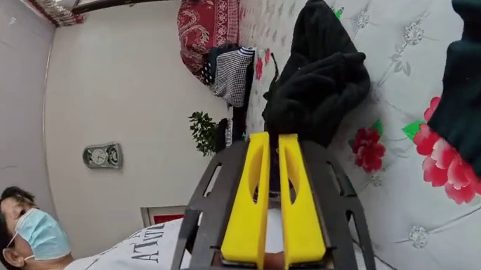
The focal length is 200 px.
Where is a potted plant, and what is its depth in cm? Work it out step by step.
Pixel: (204, 132)
Opposite edges: (201, 112), (207, 155)
Apparent span = sqrt((207 - 201)**2 + (155 - 112)**2) = 43 px
Real span ~ 36.5 cm
Depth = focal length * real span / apparent span = 200 * 36.5 / 43 = 169.8 cm
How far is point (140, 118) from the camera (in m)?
1.758
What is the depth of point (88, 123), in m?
1.579
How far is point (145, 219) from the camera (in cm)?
185.9
